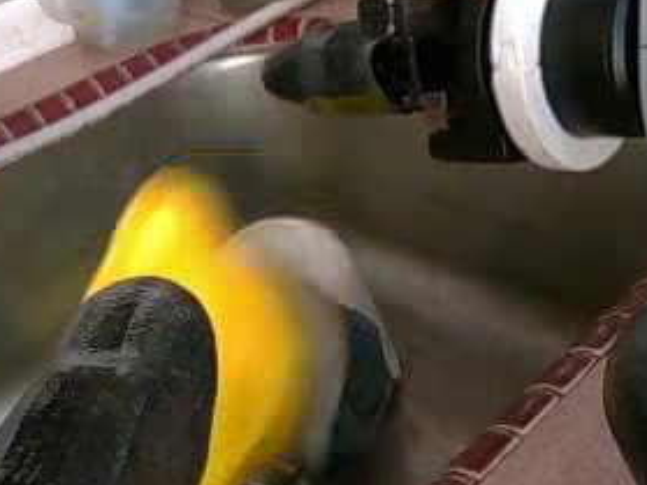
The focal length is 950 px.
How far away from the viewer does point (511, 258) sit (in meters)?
0.506

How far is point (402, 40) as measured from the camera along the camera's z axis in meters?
0.265

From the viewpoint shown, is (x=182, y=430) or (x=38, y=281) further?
(x=38, y=281)

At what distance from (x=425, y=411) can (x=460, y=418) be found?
0.063 ft

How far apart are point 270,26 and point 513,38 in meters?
0.324

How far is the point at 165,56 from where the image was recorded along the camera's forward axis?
53.7cm

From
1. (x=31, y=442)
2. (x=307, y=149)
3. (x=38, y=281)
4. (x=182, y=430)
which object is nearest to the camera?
(x=31, y=442)

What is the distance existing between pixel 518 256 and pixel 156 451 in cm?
44.0

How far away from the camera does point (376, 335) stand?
47.1cm

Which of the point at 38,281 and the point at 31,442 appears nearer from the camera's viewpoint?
the point at 31,442

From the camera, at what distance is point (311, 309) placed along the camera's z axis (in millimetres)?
442

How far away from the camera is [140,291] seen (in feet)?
0.332

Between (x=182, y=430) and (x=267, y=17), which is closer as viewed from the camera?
(x=182, y=430)

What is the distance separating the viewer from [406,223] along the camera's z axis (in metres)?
0.552

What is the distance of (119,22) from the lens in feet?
1.756

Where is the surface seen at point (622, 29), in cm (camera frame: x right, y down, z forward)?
(7.3, -5.2, 22.7)

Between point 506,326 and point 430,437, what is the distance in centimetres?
7.9

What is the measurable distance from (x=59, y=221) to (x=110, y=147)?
0.049 meters

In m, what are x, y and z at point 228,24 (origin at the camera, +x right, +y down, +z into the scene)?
(-0.056, -0.128, 0.553)

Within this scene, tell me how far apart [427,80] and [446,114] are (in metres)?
0.012

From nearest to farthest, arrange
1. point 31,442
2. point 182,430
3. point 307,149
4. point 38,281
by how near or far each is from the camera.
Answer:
1. point 31,442
2. point 182,430
3. point 38,281
4. point 307,149

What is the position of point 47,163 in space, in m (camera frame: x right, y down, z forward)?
(-0.143, -0.041, 0.489)

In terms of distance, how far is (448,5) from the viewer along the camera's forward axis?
0.867ft
